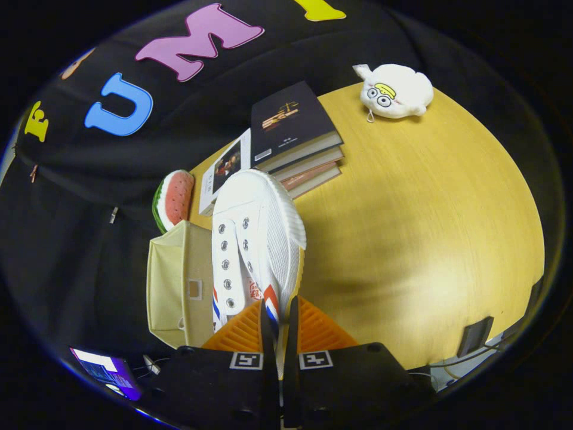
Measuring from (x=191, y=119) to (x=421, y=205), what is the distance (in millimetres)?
815

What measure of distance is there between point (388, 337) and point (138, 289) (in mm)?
1190

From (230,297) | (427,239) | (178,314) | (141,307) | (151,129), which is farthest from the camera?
(141,307)

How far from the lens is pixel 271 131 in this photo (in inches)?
14.12

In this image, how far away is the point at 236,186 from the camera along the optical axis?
0.170 meters

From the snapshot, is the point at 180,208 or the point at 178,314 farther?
the point at 180,208

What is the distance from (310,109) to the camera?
0.326 m

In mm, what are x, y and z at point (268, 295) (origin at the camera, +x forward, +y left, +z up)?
(120, 12, -62)

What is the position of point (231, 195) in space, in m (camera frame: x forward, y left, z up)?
(0.169, 0.049, 0.020)

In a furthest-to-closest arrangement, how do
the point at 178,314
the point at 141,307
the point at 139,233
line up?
the point at 139,233
the point at 141,307
the point at 178,314

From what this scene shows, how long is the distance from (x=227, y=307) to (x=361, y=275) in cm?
23.3

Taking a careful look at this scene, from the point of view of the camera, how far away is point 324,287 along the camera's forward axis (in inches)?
12.44

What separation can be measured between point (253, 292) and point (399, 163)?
347mm

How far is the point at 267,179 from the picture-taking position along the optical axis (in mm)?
156

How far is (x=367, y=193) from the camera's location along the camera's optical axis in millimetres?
333

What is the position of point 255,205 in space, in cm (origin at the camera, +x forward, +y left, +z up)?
(15.1, 2.4, 0.8)

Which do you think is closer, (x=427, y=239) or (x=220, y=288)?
(x=220, y=288)

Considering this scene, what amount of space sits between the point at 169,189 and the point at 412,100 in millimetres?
770

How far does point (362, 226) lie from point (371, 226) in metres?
0.016

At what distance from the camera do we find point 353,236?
322 mm

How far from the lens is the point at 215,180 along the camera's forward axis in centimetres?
54.1

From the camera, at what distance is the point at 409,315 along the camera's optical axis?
217 mm

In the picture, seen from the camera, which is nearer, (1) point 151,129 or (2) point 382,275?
(2) point 382,275
